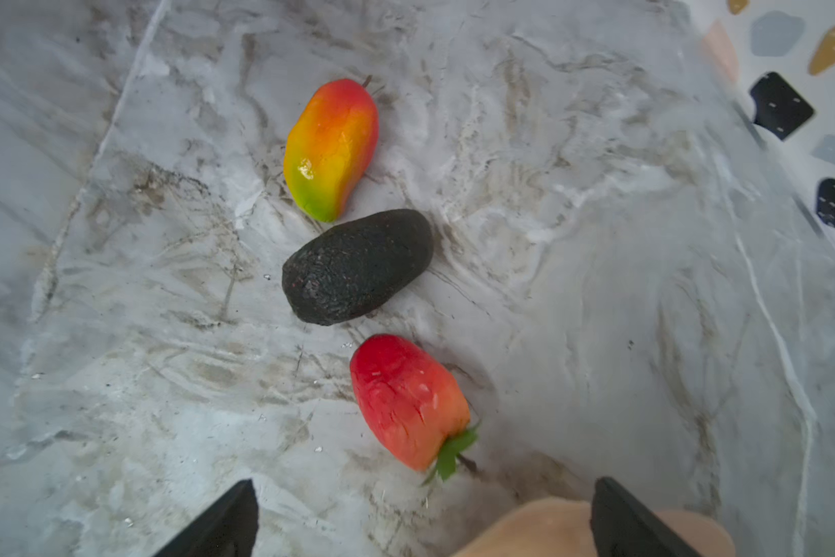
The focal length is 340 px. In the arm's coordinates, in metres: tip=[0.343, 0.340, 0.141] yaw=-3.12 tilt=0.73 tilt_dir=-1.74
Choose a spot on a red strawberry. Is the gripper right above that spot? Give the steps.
Red strawberry: pixel (411, 401)
Where the gripper would land: (396, 450)
Gap right in the picture ≈ 0.007 m
Gap up in the picture ≈ 0.022 m
Picture right, in the arm's axes = (cos(yaw), sin(yaw)) = (cos(-3.12), sin(-3.12)) = (-1.000, -0.022)
Picture up, in the arm's axes = (-sin(yaw), cos(yaw)) = (0.022, -1.000)
Move = gap right · picture right + gap up · picture up = 0.007 · (-1.000, -0.022) + 0.022 · (0.022, -1.000) = (-0.007, -0.022) m
New position = tip + move = (0.343, 0.340) + (-0.007, -0.022) = (0.336, 0.318) m
Distance to move = √((-0.007)² + (-0.022)²) = 0.023 m
Lined up (within 0.02 m)? 0.023 ≥ 0.02, so no
